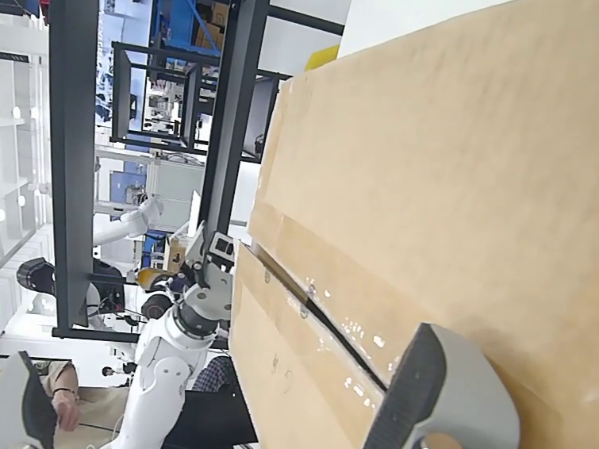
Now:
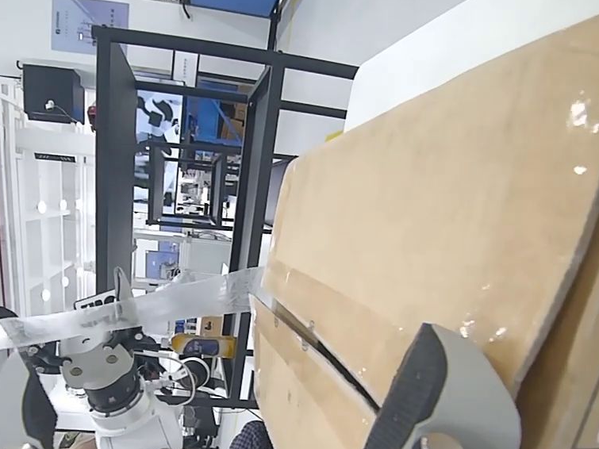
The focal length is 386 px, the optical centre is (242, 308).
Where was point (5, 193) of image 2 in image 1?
out of view
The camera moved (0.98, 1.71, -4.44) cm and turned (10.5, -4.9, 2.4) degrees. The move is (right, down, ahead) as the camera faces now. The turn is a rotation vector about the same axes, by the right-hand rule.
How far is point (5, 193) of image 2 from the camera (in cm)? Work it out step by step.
Match in image 1: out of view, so can't triangulate
Depth ~ 501.4 cm
